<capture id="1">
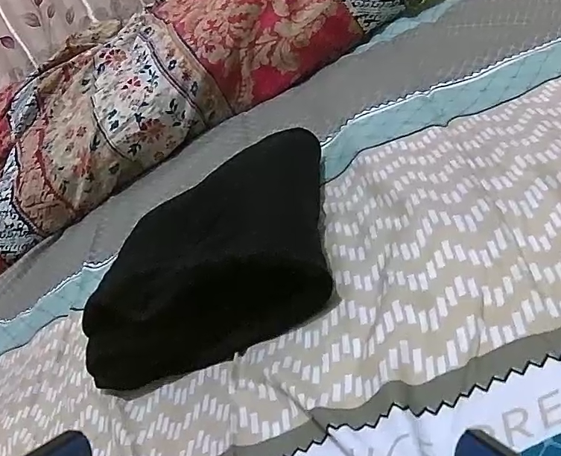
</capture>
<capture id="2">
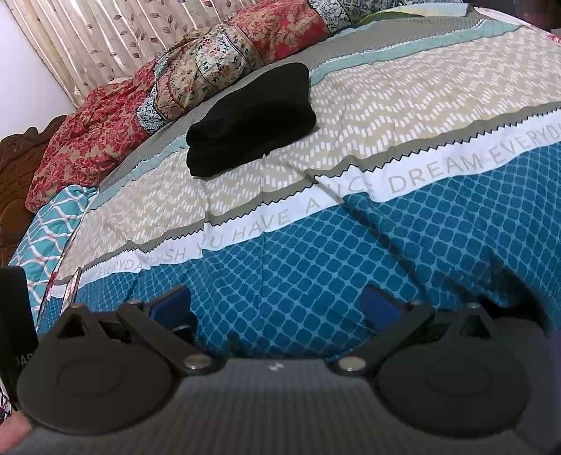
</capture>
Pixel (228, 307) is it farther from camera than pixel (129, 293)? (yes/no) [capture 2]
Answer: no
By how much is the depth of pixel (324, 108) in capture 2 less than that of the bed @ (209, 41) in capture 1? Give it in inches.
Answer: 15.5
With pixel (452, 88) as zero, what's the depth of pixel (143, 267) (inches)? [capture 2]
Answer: 3.8
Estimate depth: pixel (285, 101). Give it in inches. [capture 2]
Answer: 11.9
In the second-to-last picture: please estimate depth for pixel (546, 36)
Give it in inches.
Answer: 20.7
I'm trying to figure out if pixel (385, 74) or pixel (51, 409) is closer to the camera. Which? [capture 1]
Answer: pixel (51, 409)
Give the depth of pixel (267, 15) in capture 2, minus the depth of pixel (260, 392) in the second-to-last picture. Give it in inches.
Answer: 9.2
